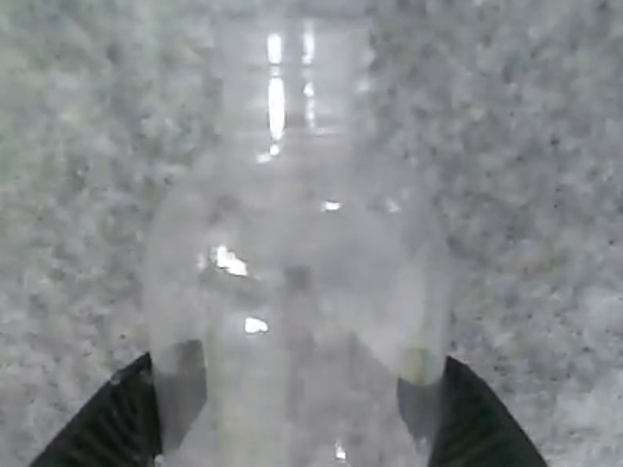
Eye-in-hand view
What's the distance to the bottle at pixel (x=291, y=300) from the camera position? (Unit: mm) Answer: 125 mm.
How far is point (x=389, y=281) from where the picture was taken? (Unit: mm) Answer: 125 mm.
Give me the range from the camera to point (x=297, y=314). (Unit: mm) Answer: 125 mm.
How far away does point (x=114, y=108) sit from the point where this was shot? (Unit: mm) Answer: 124 mm.
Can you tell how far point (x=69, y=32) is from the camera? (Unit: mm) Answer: 120 mm.
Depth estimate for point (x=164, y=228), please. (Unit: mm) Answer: 125 mm.
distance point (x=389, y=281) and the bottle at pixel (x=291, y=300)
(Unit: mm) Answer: 18 mm.
